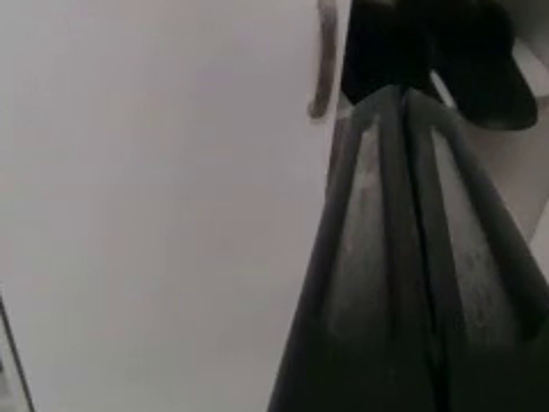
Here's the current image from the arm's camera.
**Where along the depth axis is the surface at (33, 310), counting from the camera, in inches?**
Approximately 21.2in.

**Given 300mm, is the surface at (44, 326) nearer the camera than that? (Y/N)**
N

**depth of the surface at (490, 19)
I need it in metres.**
About 0.650m.

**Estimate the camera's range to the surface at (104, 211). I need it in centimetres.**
The depth is 49.1cm.

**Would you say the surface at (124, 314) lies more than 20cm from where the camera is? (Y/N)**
Y

